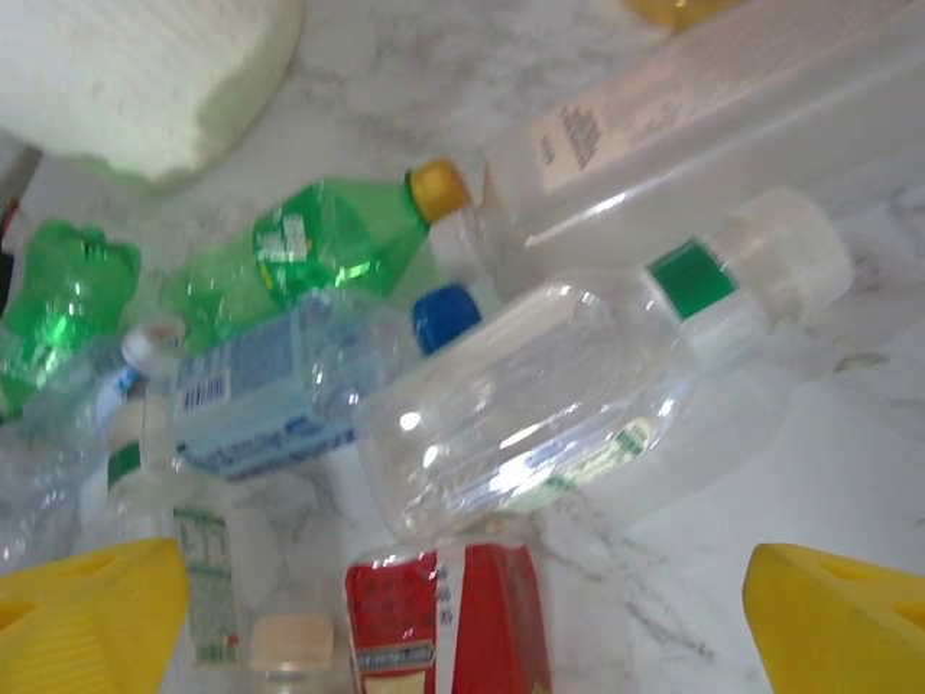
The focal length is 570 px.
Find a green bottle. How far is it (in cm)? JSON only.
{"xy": [81, 278], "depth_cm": 34.2}
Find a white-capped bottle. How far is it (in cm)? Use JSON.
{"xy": [564, 389], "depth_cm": 17.1}
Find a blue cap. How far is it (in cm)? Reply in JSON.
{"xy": [444, 311], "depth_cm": 21.9}
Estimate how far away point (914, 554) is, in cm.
16.3
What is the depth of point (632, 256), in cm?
21.0
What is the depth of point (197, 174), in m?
0.406
